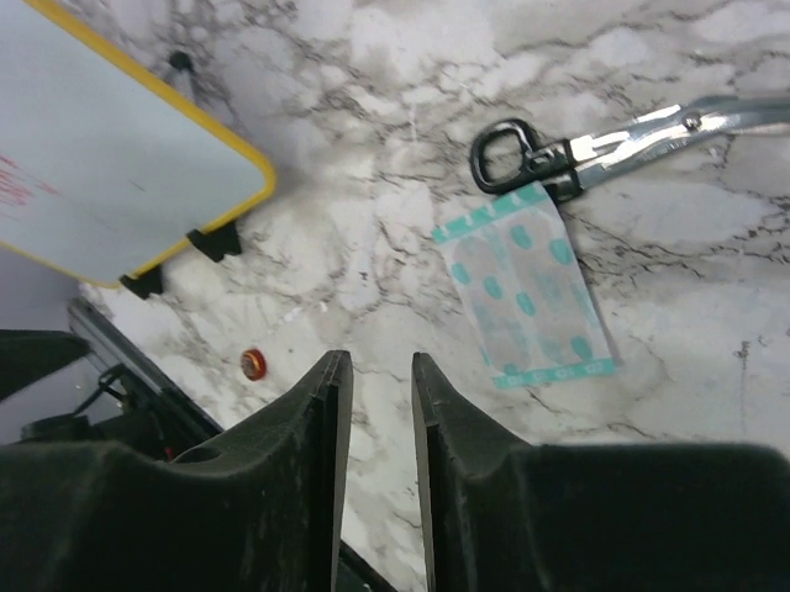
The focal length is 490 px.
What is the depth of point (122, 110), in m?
0.26
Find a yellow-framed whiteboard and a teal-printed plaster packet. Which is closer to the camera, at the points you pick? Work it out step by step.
Yellow-framed whiteboard: at (116, 167), depth ≈ 30.5 cm
Teal-printed plaster packet: at (509, 253), depth ≈ 23.0 cm
Comparison: 23.0 < 30.5
Closer: teal-printed plaster packet
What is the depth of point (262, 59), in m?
0.32
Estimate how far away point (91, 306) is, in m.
0.66
